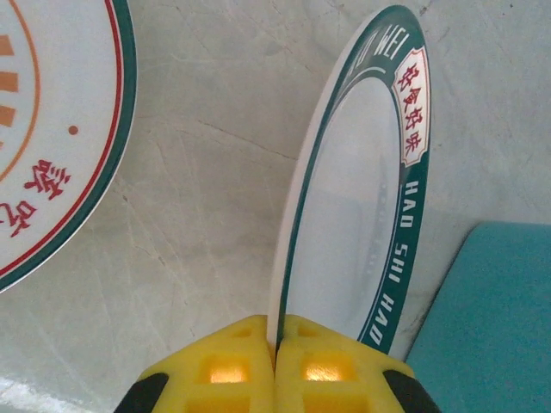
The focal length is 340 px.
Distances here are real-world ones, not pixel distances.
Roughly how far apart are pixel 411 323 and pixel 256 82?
18.8 cm

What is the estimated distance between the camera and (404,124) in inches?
6.71

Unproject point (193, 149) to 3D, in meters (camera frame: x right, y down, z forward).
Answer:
(-0.035, -0.026, 0.152)

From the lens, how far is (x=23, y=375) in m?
0.132

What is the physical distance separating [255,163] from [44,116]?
0.288 ft

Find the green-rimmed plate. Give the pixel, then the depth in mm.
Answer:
(356, 216), 170 mm

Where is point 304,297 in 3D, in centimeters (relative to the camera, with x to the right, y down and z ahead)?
(1.5, 4.0, 15.0)

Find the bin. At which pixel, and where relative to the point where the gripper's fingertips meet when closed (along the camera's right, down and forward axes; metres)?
(492, 327), offset (0.124, 0.032, 0.096)

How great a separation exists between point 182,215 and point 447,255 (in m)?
0.191

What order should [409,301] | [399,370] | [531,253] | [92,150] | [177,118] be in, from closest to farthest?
1. [399,370]
2. [92,150]
3. [177,118]
4. [531,253]
5. [409,301]

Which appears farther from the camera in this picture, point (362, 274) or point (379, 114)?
point (362, 274)

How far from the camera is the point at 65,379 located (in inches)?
5.47

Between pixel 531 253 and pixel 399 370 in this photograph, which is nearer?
pixel 399 370

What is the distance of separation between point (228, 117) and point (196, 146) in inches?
0.81

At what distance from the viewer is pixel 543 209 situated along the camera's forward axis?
0.296 metres

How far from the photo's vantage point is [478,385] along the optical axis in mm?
178

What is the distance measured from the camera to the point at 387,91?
0.482ft

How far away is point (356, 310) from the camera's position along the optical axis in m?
0.183

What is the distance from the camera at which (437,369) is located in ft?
0.652
